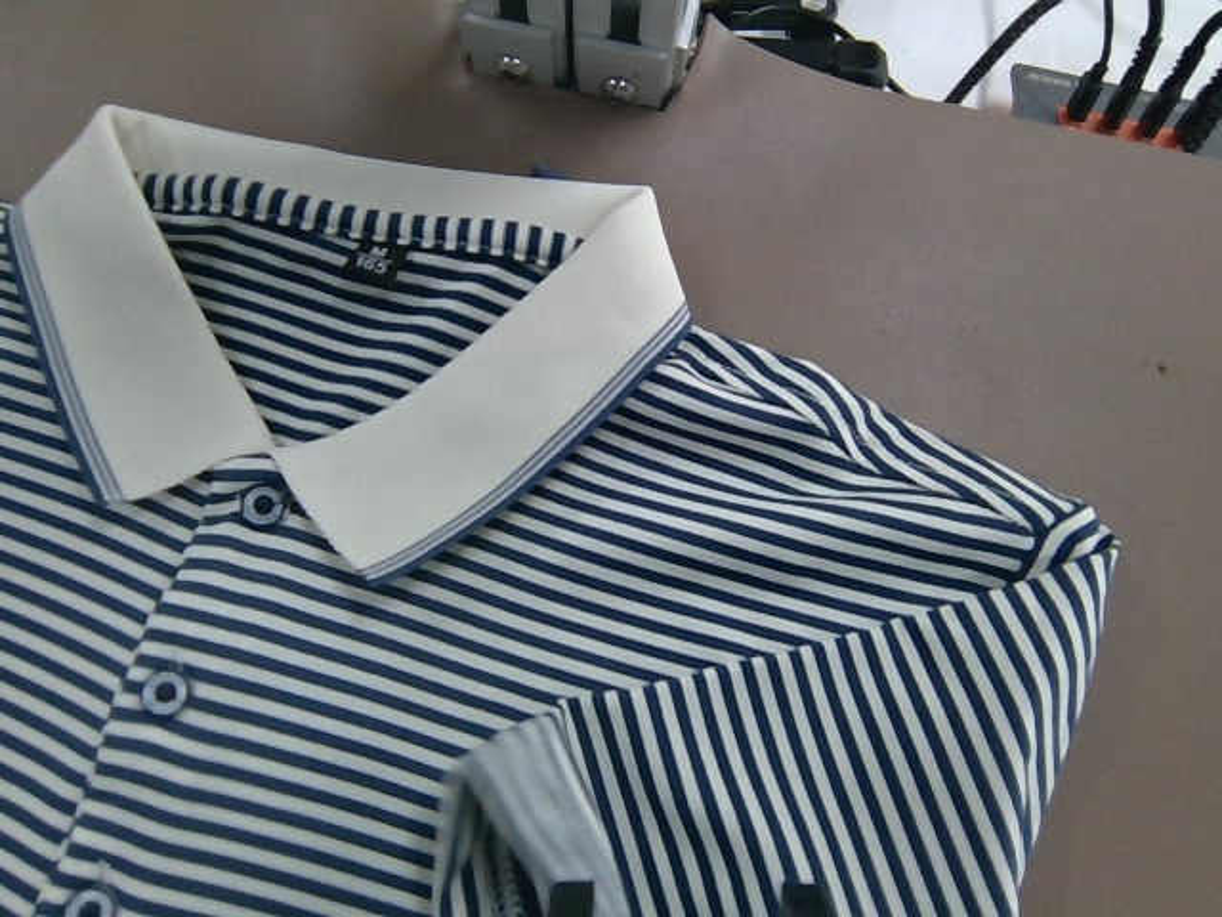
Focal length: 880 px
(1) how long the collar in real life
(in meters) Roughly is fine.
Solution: about 0.16 m
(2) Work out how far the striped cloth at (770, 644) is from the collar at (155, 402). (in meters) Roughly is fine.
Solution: about 0.17 m
